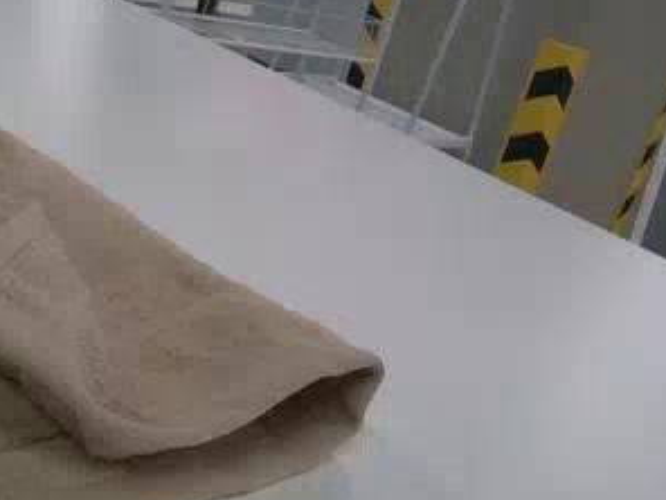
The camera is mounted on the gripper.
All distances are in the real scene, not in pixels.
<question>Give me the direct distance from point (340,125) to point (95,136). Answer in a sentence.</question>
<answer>Between point (340,125) and point (95,136), the distance is 24.4 cm.</answer>
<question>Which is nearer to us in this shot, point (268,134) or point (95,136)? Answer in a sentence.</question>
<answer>In the comparison between point (268,134) and point (95,136), the closer to the camera is point (95,136).</answer>
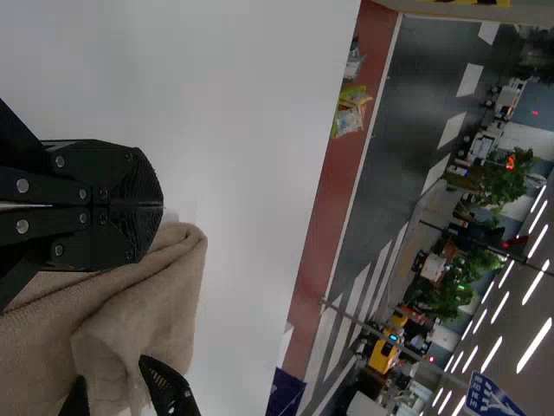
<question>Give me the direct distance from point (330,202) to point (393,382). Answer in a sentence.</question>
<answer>Between point (330,202) and point (393,382), the distance is 823.0 cm.</answer>
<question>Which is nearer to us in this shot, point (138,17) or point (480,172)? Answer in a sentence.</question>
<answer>In the comparison between point (138,17) and point (480,172), the closer to the camera is point (138,17).</answer>
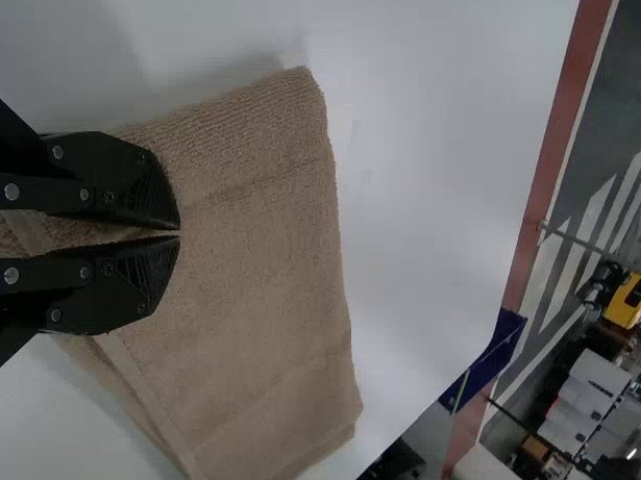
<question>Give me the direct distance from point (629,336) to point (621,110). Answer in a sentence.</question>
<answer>Between point (629,336) and point (621,110), the distance is 641.0 cm.</answer>
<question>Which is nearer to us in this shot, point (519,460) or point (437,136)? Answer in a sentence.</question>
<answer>In the comparison between point (519,460) and point (437,136), the closer to the camera is point (437,136).</answer>
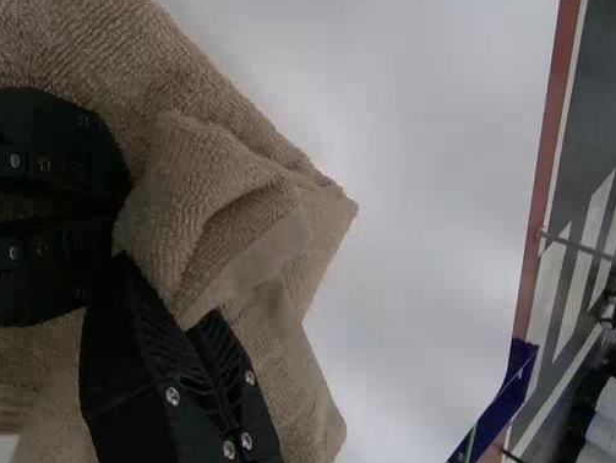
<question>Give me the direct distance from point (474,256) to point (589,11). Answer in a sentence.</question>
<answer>Between point (474,256) and point (589,11), the distance is 291.4 cm.</answer>
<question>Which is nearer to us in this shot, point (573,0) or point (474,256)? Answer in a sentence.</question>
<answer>In the comparison between point (573,0) and point (474,256), the closer to the camera is point (474,256).</answer>
